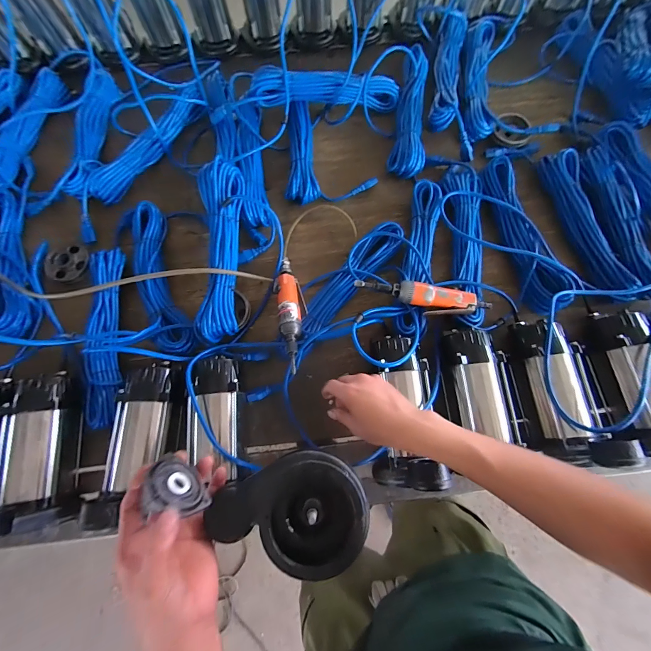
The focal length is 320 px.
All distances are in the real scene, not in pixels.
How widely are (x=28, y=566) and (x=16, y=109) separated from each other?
5.678 feet

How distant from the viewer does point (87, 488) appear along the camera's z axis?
58.1 cm

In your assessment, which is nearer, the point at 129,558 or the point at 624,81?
the point at 129,558

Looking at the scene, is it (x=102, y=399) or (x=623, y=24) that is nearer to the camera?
(x=102, y=399)

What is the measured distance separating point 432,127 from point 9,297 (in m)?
0.99

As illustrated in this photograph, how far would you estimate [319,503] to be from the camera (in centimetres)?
37.9

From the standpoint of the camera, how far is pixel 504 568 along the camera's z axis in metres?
0.45

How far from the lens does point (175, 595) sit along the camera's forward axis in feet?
0.90

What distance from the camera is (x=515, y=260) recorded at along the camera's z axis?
64.8 centimetres

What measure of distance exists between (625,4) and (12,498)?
5.754ft

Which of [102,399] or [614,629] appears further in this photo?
[614,629]

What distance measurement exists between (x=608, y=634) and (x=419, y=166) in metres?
1.76

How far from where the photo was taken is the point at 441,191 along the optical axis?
0.68 meters

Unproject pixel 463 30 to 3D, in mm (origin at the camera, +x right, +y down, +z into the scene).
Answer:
(345, -737, 794)

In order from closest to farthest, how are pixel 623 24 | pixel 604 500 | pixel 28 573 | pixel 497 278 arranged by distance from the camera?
pixel 604 500
pixel 497 278
pixel 623 24
pixel 28 573

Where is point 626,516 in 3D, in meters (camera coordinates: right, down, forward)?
(0.265, 0.168, 0.280)

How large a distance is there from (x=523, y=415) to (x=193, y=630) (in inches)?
22.41

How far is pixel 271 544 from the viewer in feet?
1.06

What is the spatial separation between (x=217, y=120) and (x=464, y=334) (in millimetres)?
717

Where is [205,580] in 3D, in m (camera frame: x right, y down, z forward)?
(-0.115, 0.244, 0.305)

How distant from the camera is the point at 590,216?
2.159 ft

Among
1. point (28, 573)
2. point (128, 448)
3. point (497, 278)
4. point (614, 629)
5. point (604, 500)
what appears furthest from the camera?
point (28, 573)

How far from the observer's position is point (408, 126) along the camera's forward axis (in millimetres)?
731
